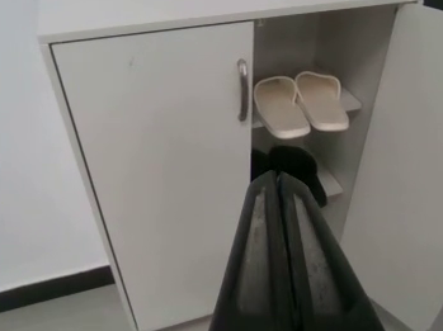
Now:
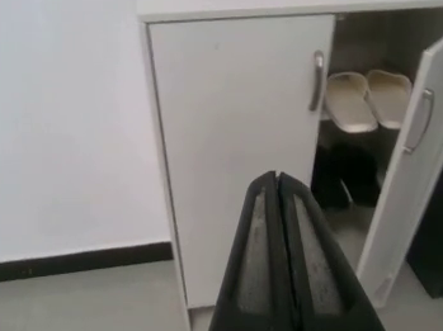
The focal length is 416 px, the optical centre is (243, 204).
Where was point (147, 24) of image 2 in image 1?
[50, 45]
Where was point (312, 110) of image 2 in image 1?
[242, 120]
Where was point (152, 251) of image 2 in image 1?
[93, 277]
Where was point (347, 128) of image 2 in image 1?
[280, 134]
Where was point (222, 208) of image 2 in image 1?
[161, 229]
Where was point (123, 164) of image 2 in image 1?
[53, 189]
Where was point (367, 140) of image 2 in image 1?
[304, 143]
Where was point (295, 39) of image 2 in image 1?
[214, 49]
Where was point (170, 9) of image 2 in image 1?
[73, 26]
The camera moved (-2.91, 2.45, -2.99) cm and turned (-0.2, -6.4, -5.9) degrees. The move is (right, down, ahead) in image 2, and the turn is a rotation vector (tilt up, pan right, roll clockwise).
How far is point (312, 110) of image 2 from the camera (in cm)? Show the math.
Match in image 1: (242, 120)
Lens distortion: small
With the camera's turn undone = (242, 120) rotated by (0.2, 6.4, 5.9) degrees = (297, 121)
Disparity in x = 297 − 312 = -15 px
Pixels from centre = 297 − 243 = 54 px
Depth = (focal length × move right − pixels from centre × move ahead) ÷ disparity = (416 × (-2.91) − 54 × (-2.99)) ÷ (-15) = (-1210.56 − (-161.46)) ÷ (-15) = -1049.1 ÷ (-15) = 69.9 cm
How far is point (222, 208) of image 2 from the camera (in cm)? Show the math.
Match in image 1: (161, 229)
Lens distortion: small
With the camera's turn undone = (161, 229) rotated by (0.2, 6.4, 5.9) degrees = (206, 221)
Disparity in x = 206 − 222 = -16 px
Pixels from centre = 206 − 243 = -37 px
Depth = (focal length × move right − pixels from centre × move ahead) ÷ disparity = (416 × (-2.91) − (-37) × (-2.99)) ÷ (-16) = (-1210.56 − 110.63) ÷ (-16) = -1321.19 ÷ (-16) = 82.6 cm
